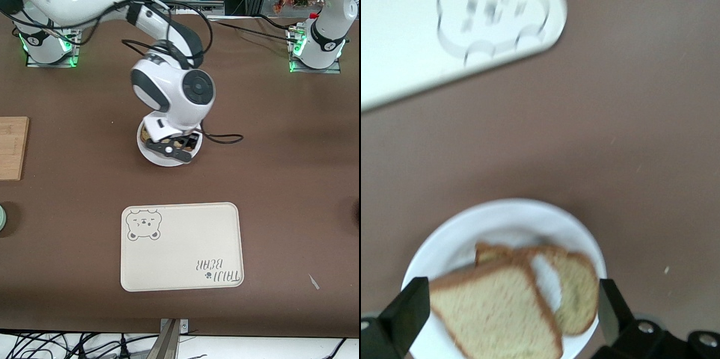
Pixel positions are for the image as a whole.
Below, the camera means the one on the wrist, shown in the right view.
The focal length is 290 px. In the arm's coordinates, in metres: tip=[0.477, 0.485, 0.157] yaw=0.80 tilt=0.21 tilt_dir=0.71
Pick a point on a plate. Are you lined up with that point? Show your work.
Plate: at (511, 213)
Going straight down, the gripper lands at: (495, 219)
Gap right in the image ≈ 0.016 m
Gap up in the image ≈ 0.006 m
Image right, in the arm's axes = (cos(yaw), sin(yaw)) = (cos(0.80), sin(0.80)) = (0.697, 0.717)
Image up, in the arm's axes = (-sin(yaw), cos(yaw)) = (-0.717, 0.697)
Move = gap right × image right + gap up × image up = 0.016 × (0.697, 0.717) + 0.006 × (-0.717, 0.697) = (0.007, 0.016) m
Goal = tip + move = (0.477, 0.485) + (0.007, 0.016) = (0.484, 0.501) m
Length of the move = √(0.007² + 0.016²) = 0.017 m
Lined up (within 0.02 m)? 0.017 < 0.02, so yes
